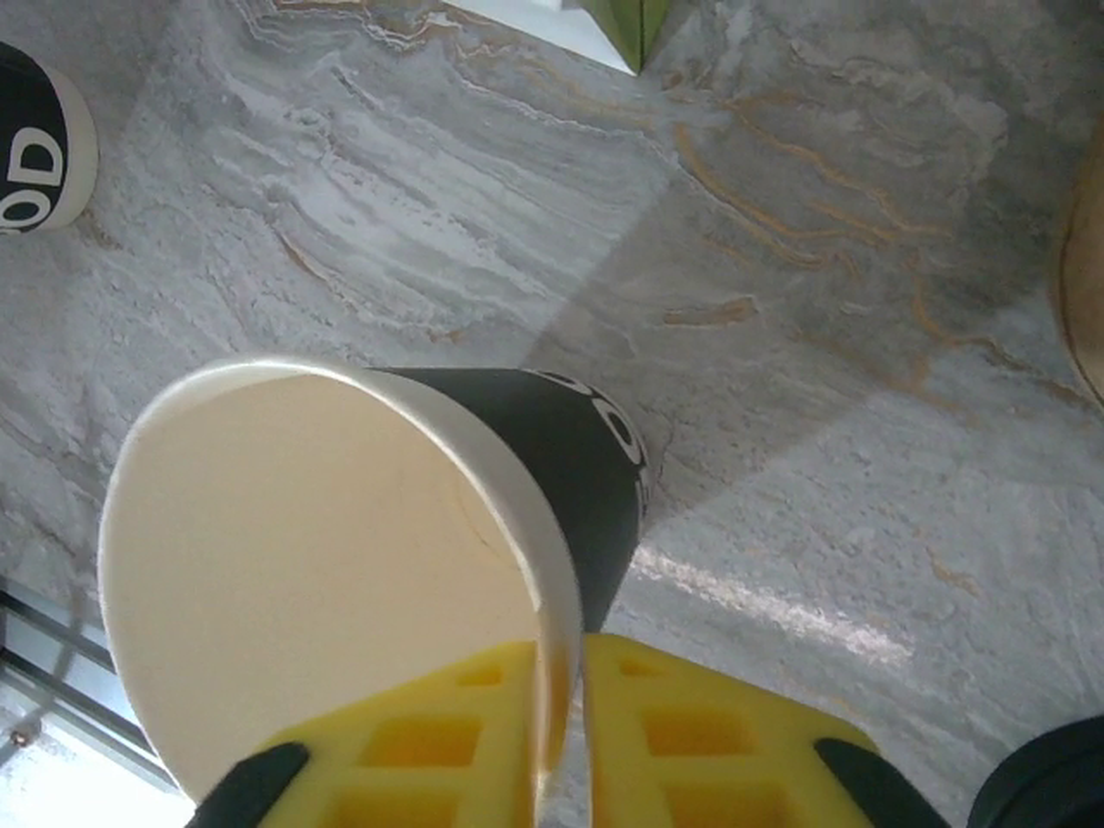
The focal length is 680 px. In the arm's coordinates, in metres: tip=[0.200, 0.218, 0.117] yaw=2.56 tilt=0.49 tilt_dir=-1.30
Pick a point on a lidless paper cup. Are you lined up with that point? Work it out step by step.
Lidless paper cup: at (330, 552)
Going straight down, the gripper lands at: (562, 669)
Offset right in the image ≈ -0.068 m
Offset up in the image ≈ -0.002 m
Image right, in the arm's axes = (cos(yaw), sin(yaw)) = (cos(2.56), sin(2.56)) = (-0.836, 0.549)
Image up, in the arm's axes = (-sin(yaw), cos(yaw)) = (-0.549, -0.836)
Move = offset right * image right + offset up * image up = -0.068 * (-0.836, 0.549) + (-0.002) * (-0.549, -0.836) = (0.058, -0.036) m
Goal = tip + move = (0.200, 0.218) + (0.058, -0.036) = (0.258, 0.182) m
Distance to move = sqrt(0.058^2 + (-0.036)^2) = 0.068 m
Lined up (within 0.02 m)? 0.068 >= 0.02, so no
